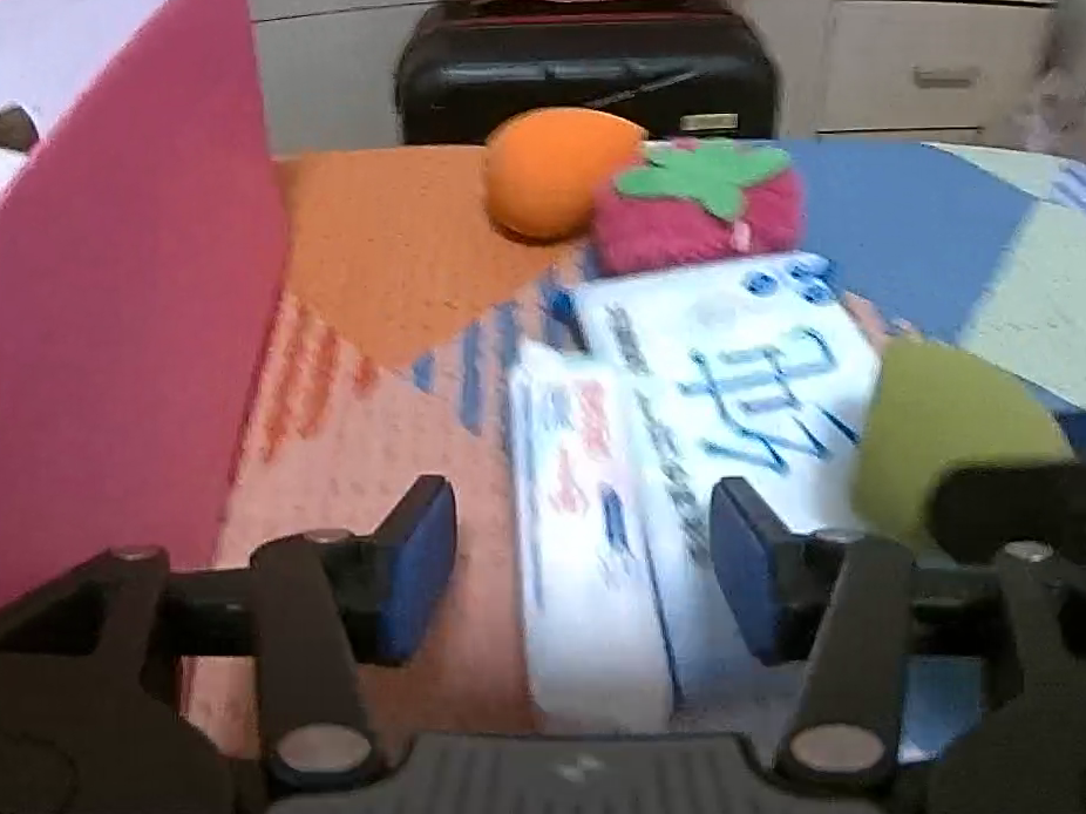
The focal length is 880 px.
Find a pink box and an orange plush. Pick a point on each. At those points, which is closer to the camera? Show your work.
Pink box: at (59, 406), depth ≈ 11.8 cm
Orange plush: at (548, 162), depth ≈ 27.0 cm
Comparison: 11.8 < 27.0
Closer: pink box
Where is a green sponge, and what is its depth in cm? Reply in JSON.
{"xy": [945, 406], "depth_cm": 15.1}
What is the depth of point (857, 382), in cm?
20.6
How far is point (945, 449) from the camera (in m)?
0.146
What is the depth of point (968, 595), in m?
0.090
